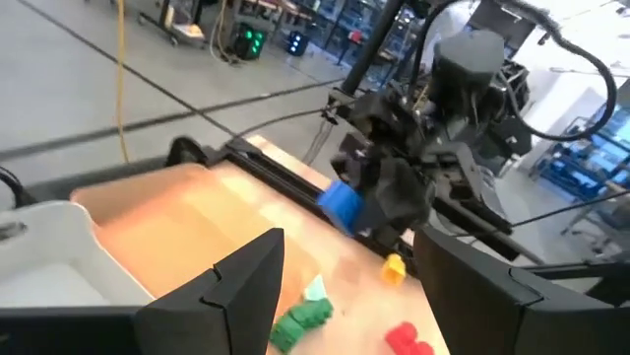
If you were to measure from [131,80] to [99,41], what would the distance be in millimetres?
704

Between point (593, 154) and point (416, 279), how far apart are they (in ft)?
17.415

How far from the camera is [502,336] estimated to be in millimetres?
62

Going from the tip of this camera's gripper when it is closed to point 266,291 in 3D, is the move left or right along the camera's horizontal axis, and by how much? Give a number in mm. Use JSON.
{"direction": "left", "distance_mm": 24}

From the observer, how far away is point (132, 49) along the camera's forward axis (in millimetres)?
3052

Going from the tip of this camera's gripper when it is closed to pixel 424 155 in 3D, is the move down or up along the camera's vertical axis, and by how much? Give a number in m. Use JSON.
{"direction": "up", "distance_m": 0.043}

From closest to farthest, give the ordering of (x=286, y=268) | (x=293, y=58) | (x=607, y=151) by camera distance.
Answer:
1. (x=286, y=268)
2. (x=607, y=151)
3. (x=293, y=58)

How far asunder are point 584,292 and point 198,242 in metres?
0.660

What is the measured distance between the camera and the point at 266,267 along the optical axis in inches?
3.28

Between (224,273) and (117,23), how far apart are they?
4335 mm

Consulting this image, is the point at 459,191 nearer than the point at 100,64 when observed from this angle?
Yes

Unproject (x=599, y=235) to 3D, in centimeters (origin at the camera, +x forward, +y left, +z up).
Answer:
(439.1, -393.1, -75.7)

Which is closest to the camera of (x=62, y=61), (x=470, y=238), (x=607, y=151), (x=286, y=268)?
(x=286, y=268)

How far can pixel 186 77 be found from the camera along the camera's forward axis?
3099mm

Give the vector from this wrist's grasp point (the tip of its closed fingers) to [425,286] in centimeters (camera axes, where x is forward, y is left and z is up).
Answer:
(-1.3, -2.3, -1.3)

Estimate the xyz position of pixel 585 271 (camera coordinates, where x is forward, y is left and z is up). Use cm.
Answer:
(53.0, -45.0, -15.3)

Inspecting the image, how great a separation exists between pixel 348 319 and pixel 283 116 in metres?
3.025

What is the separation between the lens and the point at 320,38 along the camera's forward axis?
5.211m

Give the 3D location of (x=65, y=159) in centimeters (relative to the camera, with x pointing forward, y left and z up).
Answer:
(158.8, 127.0, 10.8)

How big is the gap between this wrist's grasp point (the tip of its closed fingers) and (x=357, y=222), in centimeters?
20.2

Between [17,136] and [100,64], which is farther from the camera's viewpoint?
[100,64]

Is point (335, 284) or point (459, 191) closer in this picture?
point (459, 191)

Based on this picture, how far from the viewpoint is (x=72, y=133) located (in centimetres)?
176.5

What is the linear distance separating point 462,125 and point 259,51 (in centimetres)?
478.7

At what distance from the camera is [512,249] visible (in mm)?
852

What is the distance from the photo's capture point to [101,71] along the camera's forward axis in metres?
2.475

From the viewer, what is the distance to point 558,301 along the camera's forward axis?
57mm
